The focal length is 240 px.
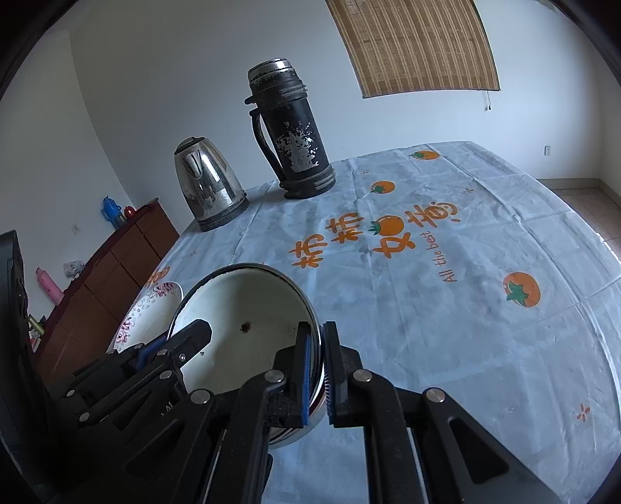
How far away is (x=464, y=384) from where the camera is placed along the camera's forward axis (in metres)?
0.156

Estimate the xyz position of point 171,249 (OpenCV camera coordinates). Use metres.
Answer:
(-0.402, -0.050, 0.592)

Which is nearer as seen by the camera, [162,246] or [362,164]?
[362,164]

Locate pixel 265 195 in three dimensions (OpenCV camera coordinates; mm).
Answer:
(-132, -200, 638)

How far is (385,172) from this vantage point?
0.519 metres

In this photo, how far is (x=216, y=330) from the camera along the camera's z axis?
158mm

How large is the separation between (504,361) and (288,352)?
0.199 meters

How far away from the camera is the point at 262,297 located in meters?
0.146

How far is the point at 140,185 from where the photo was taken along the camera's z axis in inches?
75.58

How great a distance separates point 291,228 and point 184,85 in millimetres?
1885

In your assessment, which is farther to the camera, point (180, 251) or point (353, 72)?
point (353, 72)

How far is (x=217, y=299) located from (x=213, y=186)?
1.607 feet

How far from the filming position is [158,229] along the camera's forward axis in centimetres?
203.6

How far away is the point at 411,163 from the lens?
524mm

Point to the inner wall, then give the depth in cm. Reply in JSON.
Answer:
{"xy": [245, 328], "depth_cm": 15.7}

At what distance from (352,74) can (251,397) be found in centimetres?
181.1

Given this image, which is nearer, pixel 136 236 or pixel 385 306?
pixel 385 306

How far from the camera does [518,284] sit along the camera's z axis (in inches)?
7.81
